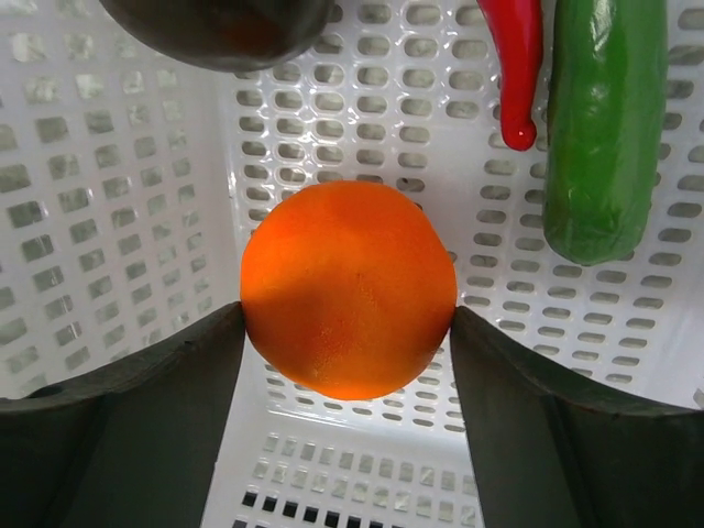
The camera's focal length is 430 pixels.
**Along the gripper's pointing direction, how far is the fingertip plane from the green pepper near (609, 59)? In centimetres, please.**
2.8

**How far ahead of the fingertips, along the approach axis, is the white basket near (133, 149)? In centimetres, please.**
3.8

**Figure out whether the red chili lies left or right of the hand.**
right

